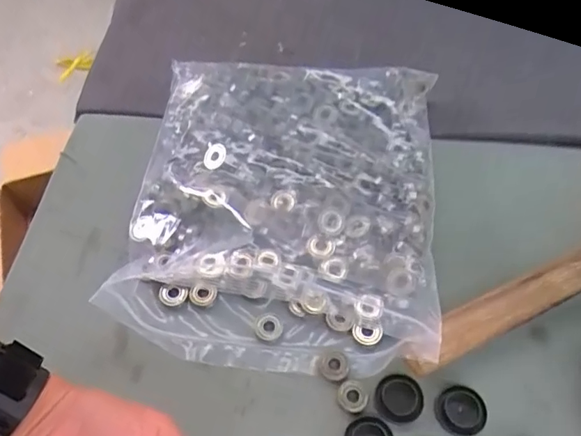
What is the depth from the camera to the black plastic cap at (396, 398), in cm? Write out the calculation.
Edges: (374, 398), (423, 398)
Actual size parallel to the image plane ≈ 3.3 cm
Apparent size = 423 − 374 = 49 px
Focal length ≈ 520 px
Distance = focal length × actual size ÷ apparent size = 520 × 3.3 ÷ 49 = 35.0 cm
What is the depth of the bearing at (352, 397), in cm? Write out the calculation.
Edges: (352, 380), (352, 413)
Actual size parallel to the image plane ≈ 2.3 cm
Apparent size = 413 − 380 = 33 px
Distance = focal length × actual size ÷ apparent size = 520 × 2.3 ÷ 33 = 36.2 cm
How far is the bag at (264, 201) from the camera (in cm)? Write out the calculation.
Edges: (90, 298), (439, 298)
Actual size parallel to the image plane ≈ 27.9 cm
Apparent size = 439 − 90 = 349 px
Distance = focal length × actual size ÷ apparent size = 520 × 27.9 ÷ 349 = 41.6 cm
